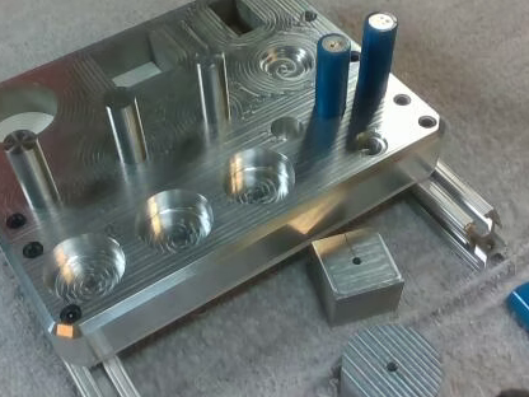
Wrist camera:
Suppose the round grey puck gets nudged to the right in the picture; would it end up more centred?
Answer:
no
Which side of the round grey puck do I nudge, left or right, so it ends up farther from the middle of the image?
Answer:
left
